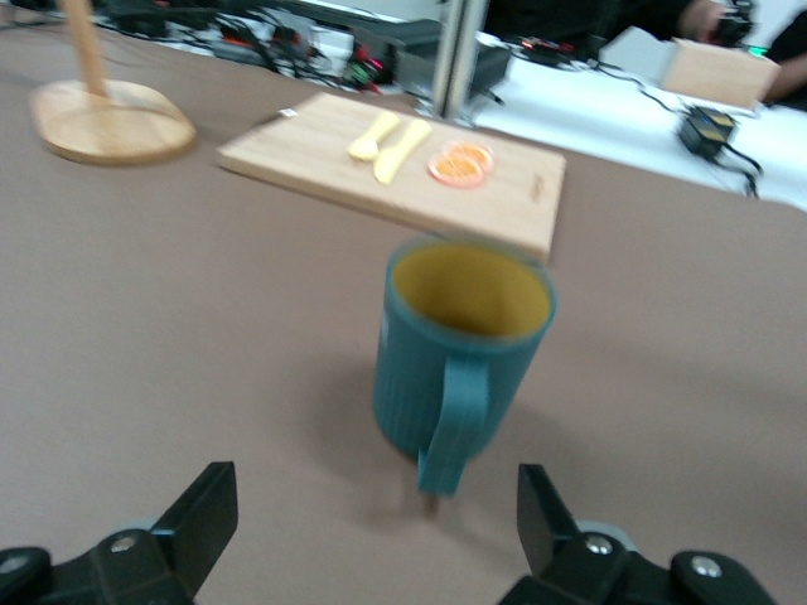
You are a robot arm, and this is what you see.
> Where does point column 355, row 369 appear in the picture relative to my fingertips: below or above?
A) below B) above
B)
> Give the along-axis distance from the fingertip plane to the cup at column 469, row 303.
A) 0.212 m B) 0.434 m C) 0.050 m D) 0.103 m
D)
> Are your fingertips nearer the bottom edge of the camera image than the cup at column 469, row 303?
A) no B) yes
B)
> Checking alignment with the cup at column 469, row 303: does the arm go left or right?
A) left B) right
B)
